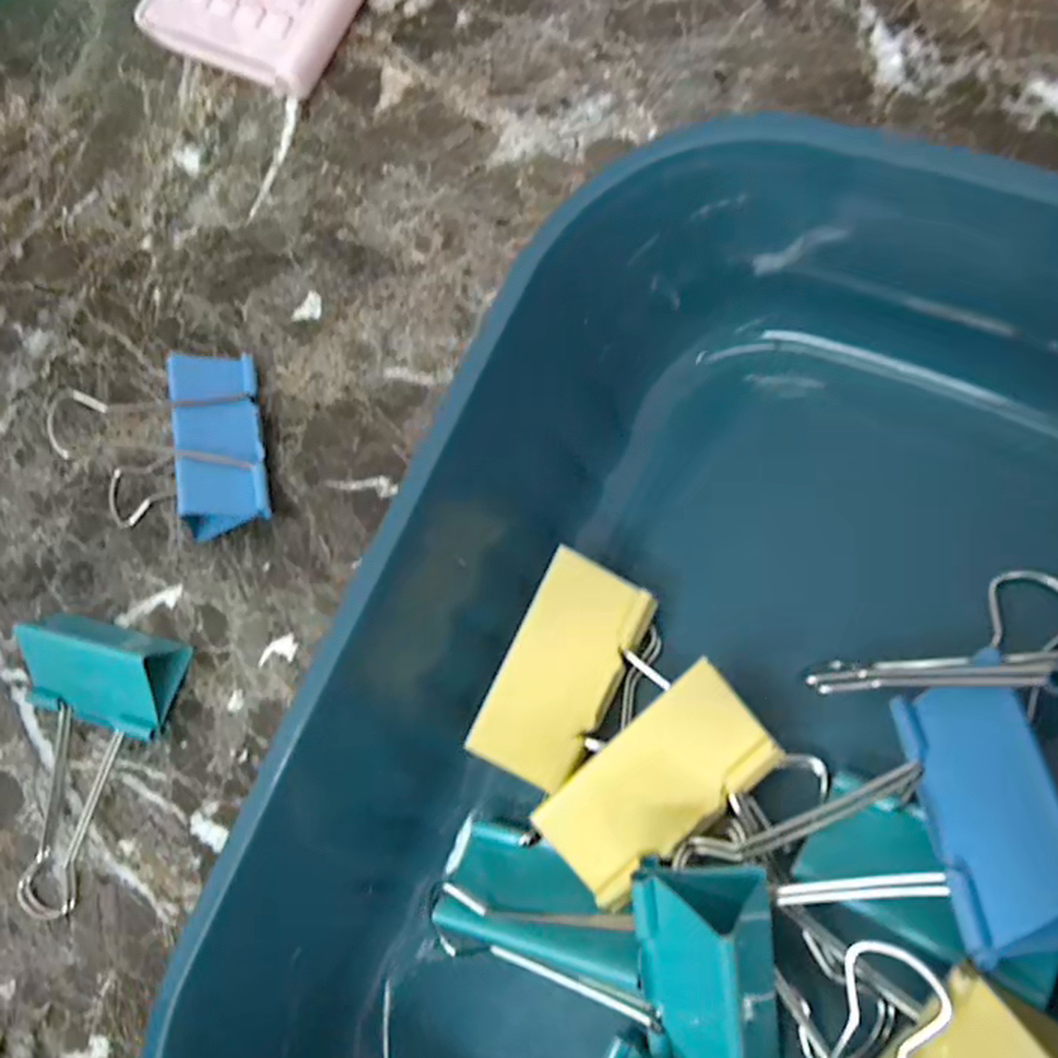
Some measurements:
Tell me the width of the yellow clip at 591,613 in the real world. 2.6 cm.
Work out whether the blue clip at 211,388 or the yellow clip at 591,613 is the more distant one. The blue clip.
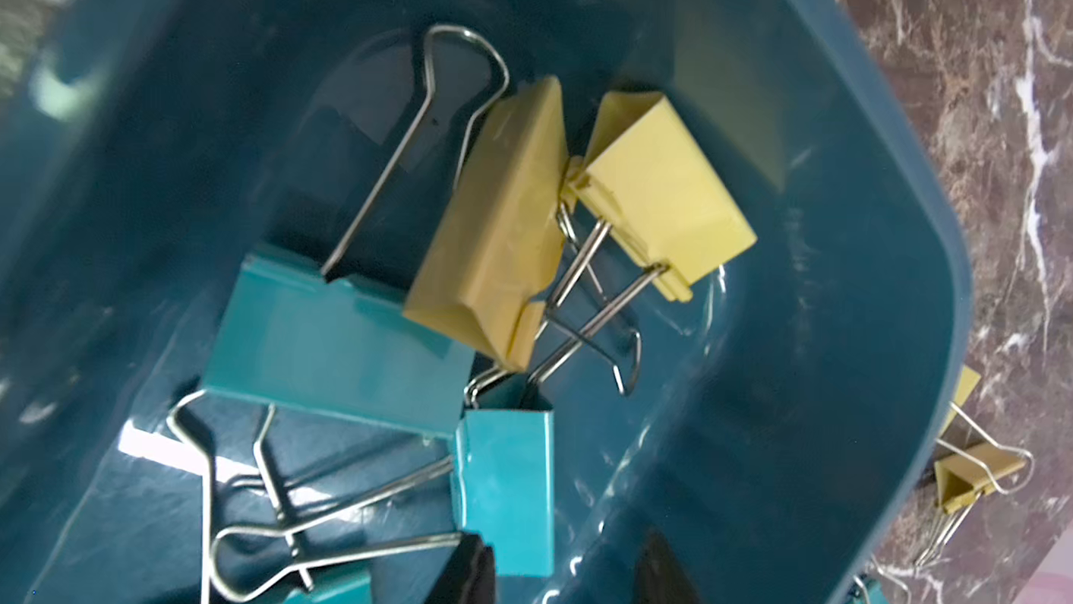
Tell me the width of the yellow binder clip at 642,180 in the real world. 2.5 cm.
